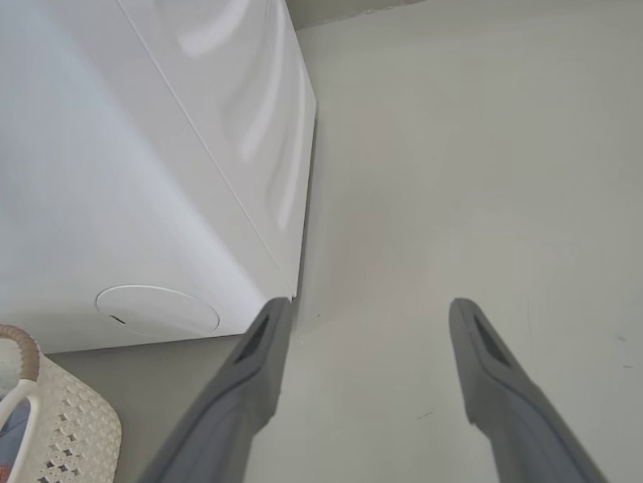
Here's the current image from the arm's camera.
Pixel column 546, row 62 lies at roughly 55 cm from the camera.
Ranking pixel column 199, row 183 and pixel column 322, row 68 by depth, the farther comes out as pixel column 322, row 68.
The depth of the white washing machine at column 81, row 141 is 23 cm.
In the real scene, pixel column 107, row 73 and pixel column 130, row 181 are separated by 7 cm, point to point.
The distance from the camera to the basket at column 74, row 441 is 33 cm.
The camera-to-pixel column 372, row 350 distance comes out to 38 cm.
